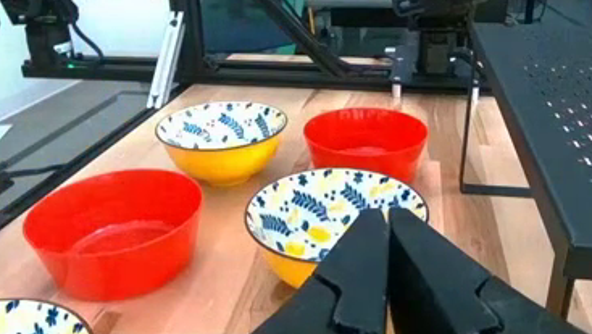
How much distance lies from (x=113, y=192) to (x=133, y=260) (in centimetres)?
10.6

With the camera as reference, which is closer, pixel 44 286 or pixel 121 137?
pixel 44 286

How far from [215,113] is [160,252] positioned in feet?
0.750

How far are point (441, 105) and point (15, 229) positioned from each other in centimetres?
50.4

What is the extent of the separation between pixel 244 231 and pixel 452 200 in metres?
0.187

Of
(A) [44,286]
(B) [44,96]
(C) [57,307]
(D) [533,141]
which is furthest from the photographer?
(B) [44,96]

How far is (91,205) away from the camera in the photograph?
0.428 m

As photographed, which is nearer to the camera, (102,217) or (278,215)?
(278,215)

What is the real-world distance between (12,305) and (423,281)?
0.902 feet

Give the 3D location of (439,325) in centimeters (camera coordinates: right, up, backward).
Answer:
(1.9, -2.0, -6.7)

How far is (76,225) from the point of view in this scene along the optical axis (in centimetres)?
42.1

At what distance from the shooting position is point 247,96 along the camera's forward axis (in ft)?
2.473

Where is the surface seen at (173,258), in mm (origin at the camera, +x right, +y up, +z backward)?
(-83, -62, -370)

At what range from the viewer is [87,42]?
0.908 metres

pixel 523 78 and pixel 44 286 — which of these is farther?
pixel 44 286

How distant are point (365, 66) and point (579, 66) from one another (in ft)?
1.710

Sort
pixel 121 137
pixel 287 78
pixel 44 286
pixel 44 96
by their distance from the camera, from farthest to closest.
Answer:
pixel 44 96, pixel 287 78, pixel 121 137, pixel 44 286

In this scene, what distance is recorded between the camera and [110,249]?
420 mm

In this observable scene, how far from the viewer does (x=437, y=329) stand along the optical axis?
67mm

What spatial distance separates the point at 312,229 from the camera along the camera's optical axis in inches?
15.71

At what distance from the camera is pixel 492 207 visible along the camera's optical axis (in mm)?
455

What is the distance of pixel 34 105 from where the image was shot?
10.592 ft

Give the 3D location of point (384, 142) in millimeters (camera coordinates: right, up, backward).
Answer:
(94, 26, -545)
